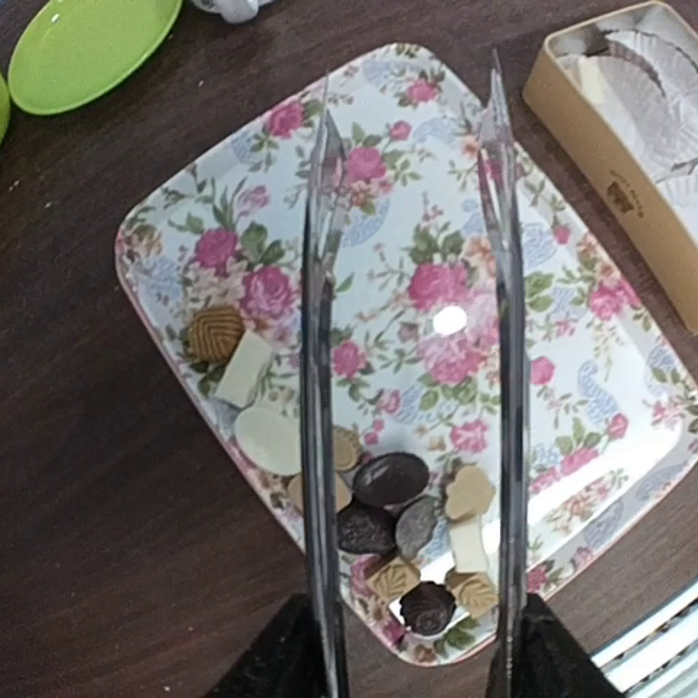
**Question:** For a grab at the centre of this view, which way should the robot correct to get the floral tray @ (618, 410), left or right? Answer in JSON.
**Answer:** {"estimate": "right"}

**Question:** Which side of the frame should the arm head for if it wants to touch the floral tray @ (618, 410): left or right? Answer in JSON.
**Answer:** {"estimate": "right"}

